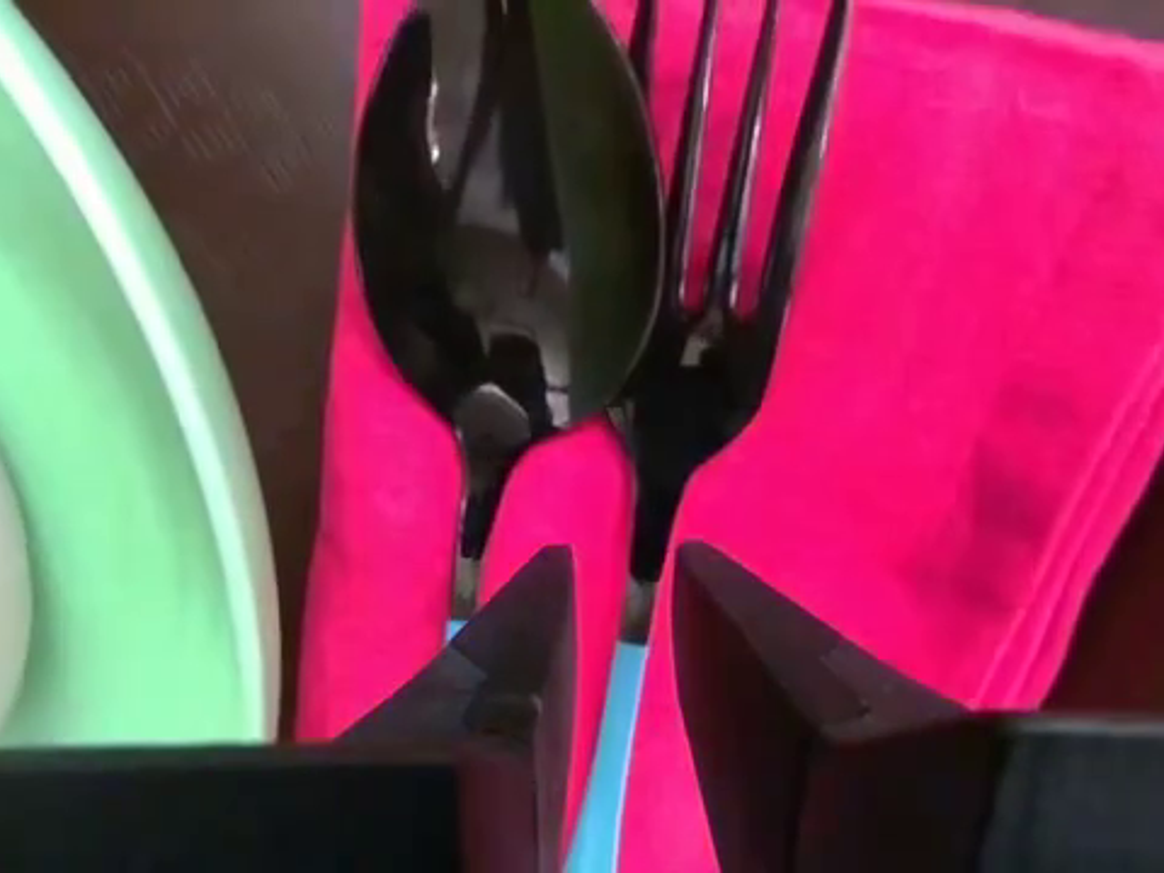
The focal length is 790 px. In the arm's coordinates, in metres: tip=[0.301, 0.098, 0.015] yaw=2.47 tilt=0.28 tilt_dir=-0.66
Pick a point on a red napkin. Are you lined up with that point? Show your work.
Red napkin: at (1065, 166)
Spot straight below the gripper: (635, 522)
Error right in the picture ~ 0.049 m
Error up in the picture ~ 0.054 m
Picture right, in the arm's axes = (cos(yaw), sin(yaw)) = (cos(2.47), sin(2.47)) = (-0.783, 0.622)
Picture up, in the arm's axes = (-sin(yaw), cos(yaw)) = (-0.622, -0.783)
Move = error right * picture right + error up * picture up = 0.049 * (-0.783, 0.622) + 0.054 * (-0.622, -0.783) = (-0.072, -0.012) m
Target = tip + move = (0.301, 0.098) + (-0.072, -0.012) = (0.229, 0.086) m
Length of the move = sqrt((-0.072)**2 + (-0.012)**2) = 0.073 m
Lined up (within 0.02 m)? 0.073 >= 0.02, so no
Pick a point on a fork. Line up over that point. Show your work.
Fork: at (692, 398)
Spot straight below the gripper: (635, 522)
Error right in the picture ~ 0.007 m
Error up in the picture ~ 0.021 m
Picture right, in the arm's axes = (cos(yaw), sin(yaw)) = (cos(2.47), sin(2.47)) = (-0.783, 0.622)
Picture up, in the arm's axes = (-sin(yaw), cos(yaw)) = (-0.622, -0.783)
Move = error right * picture right + error up * picture up = 0.007 * (-0.783, 0.622) + 0.021 * (-0.622, -0.783) = (-0.019, -0.012) m
Target = tip + move = (0.301, 0.098) + (-0.019, -0.012) = (0.282, 0.086) m
Length of the move = sqrt((-0.019)**2 + (-0.012)**2) = 0.022 m
Lined up already (within 0.02 m)? 0.022 >= 0.02, so no
